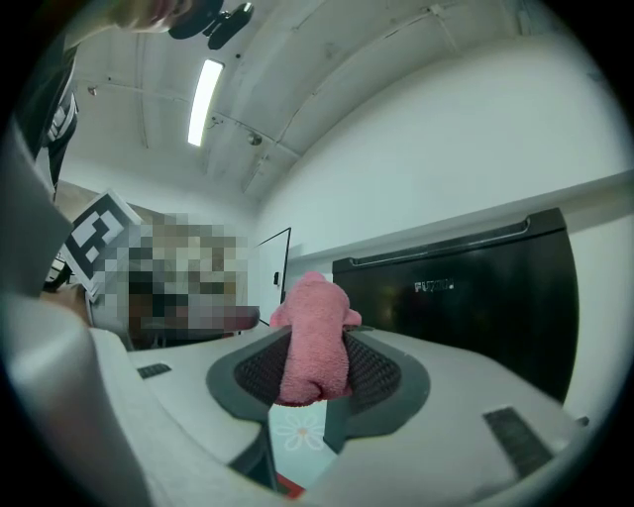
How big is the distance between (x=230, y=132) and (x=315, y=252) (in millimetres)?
2169

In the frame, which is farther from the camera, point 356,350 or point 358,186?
point 358,186

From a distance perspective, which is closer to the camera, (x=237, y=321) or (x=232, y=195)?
(x=237, y=321)

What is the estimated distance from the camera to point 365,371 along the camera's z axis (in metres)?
0.071

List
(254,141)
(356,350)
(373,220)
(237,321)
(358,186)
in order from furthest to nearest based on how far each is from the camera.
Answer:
(254,141), (358,186), (373,220), (237,321), (356,350)

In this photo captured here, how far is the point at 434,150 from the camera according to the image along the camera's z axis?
614 millimetres

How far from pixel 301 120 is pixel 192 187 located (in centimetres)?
239.7

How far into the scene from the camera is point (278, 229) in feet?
6.132

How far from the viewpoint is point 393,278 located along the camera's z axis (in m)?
0.204

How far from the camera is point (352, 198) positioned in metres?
1.024

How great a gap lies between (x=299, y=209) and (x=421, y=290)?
1531mm

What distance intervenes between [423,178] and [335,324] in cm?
89.2

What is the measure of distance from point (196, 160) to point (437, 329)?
139.72 inches

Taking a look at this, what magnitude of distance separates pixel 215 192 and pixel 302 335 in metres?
3.438

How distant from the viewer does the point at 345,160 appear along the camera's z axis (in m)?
1.182

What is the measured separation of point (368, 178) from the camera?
951 mm

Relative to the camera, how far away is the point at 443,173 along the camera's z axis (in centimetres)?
57.3

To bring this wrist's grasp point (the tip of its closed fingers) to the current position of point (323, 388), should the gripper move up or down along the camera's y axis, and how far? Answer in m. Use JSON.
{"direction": "down", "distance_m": 0.031}

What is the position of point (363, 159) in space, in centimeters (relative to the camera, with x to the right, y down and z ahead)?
(34.3, -69.8, 102.4)

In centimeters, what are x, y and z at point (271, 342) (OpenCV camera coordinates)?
(-2.6, 5.0, 7.3)

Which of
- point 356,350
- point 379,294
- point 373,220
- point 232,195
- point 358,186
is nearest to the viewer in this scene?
point 356,350

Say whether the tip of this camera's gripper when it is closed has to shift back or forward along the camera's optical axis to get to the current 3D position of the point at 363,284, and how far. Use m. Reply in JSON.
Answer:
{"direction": "forward", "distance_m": 0.139}

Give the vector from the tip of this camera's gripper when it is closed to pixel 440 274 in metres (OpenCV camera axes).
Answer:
(0.160, -0.023, 0.049)

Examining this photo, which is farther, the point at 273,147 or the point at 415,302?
the point at 273,147

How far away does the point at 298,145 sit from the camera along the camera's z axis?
1.791m

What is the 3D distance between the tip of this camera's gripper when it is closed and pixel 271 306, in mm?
1267

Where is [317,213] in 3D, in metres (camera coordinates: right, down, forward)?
(-0.008, -0.330, 1.304)
